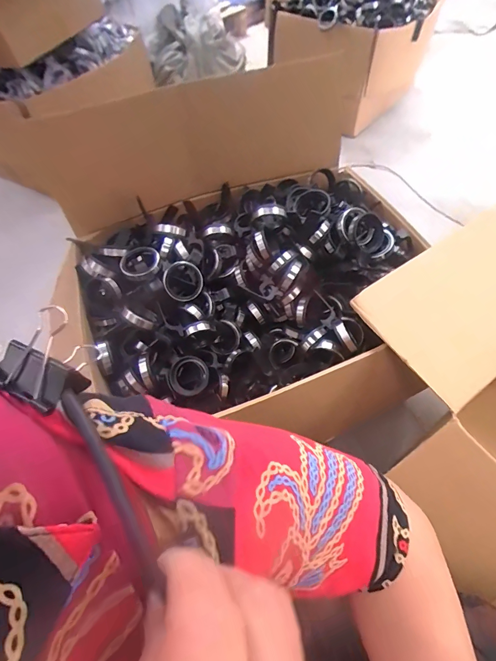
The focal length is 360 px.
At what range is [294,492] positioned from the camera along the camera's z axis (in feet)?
0.619

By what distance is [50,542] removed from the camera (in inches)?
4.31

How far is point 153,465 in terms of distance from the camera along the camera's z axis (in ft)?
0.445

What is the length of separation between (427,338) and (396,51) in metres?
1.413

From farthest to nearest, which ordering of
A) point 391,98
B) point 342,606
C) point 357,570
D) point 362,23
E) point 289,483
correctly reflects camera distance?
point 391,98, point 362,23, point 342,606, point 357,570, point 289,483

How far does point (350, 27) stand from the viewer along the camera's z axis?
52.61 inches

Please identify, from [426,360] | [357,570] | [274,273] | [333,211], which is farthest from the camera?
[333,211]

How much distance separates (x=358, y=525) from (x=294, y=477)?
0.060 meters

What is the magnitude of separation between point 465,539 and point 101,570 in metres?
0.538

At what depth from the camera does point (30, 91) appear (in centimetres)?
111.8

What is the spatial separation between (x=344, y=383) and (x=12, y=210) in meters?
1.416

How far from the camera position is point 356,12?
4.452ft

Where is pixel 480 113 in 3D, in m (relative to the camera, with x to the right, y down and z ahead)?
(1.061, -0.990, 1.655)

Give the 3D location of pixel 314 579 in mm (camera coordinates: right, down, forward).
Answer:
(38, 141, 204)

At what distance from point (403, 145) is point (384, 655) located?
1714 mm

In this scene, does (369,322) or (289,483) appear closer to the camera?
(289,483)

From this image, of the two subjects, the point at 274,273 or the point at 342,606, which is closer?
the point at 342,606

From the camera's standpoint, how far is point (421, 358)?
1.855 ft

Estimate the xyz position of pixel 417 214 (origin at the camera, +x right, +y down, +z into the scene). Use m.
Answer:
(0.711, -0.485, 1.521)

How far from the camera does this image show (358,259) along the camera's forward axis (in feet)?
2.246

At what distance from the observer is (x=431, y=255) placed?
0.632 m

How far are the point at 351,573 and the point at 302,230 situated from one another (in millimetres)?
582

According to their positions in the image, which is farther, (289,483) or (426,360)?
(426,360)
